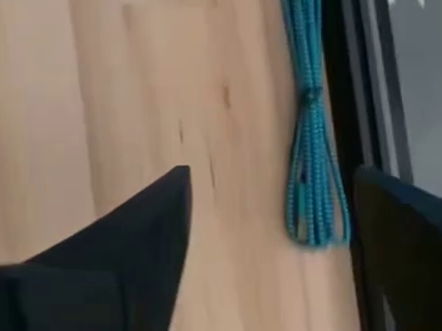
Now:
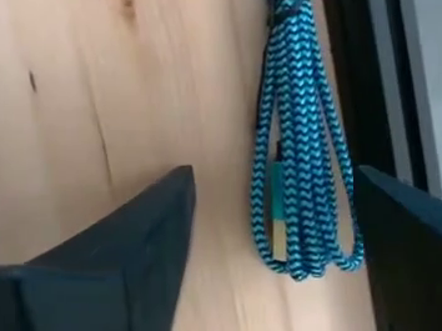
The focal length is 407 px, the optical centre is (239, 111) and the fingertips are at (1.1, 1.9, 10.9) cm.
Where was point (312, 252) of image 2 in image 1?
[321, 235]
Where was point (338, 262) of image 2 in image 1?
[335, 242]
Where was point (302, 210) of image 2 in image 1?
[316, 211]
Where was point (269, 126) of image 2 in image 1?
[298, 164]
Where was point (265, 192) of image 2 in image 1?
[294, 201]
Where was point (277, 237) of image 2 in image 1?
[300, 226]
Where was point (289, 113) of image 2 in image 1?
[309, 157]
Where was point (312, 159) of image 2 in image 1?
[322, 183]
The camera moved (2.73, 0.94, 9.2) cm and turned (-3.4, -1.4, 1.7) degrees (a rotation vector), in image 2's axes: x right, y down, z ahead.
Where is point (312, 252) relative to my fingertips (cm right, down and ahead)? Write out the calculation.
Same point in image 1: (321, 235)
Lens distortion: small
Without the rotation = (321, 235) rotated by (3.4, 1.4, -1.7) degrees = (333, 207)
Parallax in y = 207 - 252 = -45 px
Pixels from centre = 207 - 111 = 96 px
Depth = (focal length × move down - pixels from centre × move ahead) / parallax = (407 × 0.94 - 96 × 9.2) / (-45) = (382.58 - 883.2) / (-45) = -500.62 / (-45) = 11.1 cm
Right of the camera = (x - centre x) × depth / focal length = (312 - 239) × 11.1 / 407 = 2.0 cm
Down from the camera = (y - centre y) × depth / focal length = (252 - 111) × 11.1 / 407 = 3.8 cm
Offset = (right, down, depth) - fingertips = (2.0, 3.8, 11.1) - (1.1, 1.9, 10.9) = (0.9, 1.9, 0.2) cm
Would closing now pinch that exact spot? no
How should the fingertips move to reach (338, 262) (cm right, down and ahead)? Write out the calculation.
Same point in image 1: (335, 242)
Lens distortion: small
Without the rotation = (335, 242) rotated by (3.4, 1.4, -1.7) degrees = (347, 214)
Parallax in y = 214 - 262 = -48 px
Pixels from centre = 214 - 111 = 103 px
Depth = (focal length × move down - pixels from centre × move ahead) / parallax = (407 × 0.94 - 103 × 9.2) / (-48) = (382.58 - 947.6) / (-48) = -565.02 / (-48) = 11.8 cm
Right of the camera = (x - centre x) × depth / focal length = (338 - 239) × 11.8 / 407 = 2.9 cm
Down from the camera = (y - centre y) × depth / focal length = (262 - 111) × 11.8 / 407 = 4.4 cm
Offset = (right, down, depth) - fingertips = (2.9, 4.4, 11.8) - (1.1, 1.9, 10.9) = (1.8, 2.5, 0.9) cm
Would closing now pinch that exact spot? no
